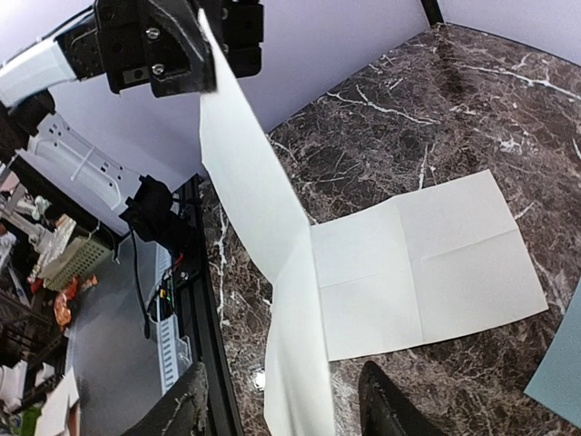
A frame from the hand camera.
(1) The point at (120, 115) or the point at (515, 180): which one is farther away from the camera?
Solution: point at (120, 115)
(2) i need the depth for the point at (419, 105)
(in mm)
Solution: 451
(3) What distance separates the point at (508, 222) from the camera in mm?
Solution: 273
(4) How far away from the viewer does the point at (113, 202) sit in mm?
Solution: 438
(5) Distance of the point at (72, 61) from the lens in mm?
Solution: 228
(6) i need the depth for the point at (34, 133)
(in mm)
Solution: 339
